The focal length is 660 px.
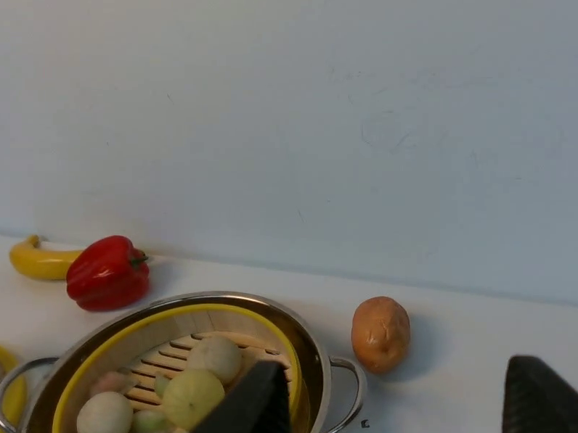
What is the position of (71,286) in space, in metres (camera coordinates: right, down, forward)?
(-0.251, 0.083, 0.808)

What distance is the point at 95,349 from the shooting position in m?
0.657

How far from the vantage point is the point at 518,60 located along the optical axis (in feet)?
1.908

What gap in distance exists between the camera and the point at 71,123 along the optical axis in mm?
837

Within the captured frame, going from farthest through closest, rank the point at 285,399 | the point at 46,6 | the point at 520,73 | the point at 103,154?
1. the point at 103,154
2. the point at 46,6
3. the point at 520,73
4. the point at 285,399

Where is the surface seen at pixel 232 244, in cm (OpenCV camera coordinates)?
(-7.3, 3.6, 87.8)

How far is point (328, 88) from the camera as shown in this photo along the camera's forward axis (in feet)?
2.216

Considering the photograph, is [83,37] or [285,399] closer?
[285,399]

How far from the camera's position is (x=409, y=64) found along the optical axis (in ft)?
2.051

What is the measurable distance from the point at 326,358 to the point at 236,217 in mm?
278

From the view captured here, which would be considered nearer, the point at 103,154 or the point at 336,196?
the point at 336,196

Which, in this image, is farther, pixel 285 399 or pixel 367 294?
pixel 367 294

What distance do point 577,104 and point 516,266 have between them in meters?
0.215

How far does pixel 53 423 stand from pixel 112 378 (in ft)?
0.223

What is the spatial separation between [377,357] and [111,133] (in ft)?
1.367

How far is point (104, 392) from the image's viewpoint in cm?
63.0

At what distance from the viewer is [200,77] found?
0.726 metres

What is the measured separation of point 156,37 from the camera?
0.714 meters

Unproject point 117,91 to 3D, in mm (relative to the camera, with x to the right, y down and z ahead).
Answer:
(-191, -140, 779)

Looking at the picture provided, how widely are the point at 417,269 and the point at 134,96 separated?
384mm

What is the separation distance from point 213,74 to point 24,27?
0.724 ft

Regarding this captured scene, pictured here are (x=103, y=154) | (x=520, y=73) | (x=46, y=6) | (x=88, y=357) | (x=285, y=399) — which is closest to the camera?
(x=285, y=399)

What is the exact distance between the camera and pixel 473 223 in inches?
28.07
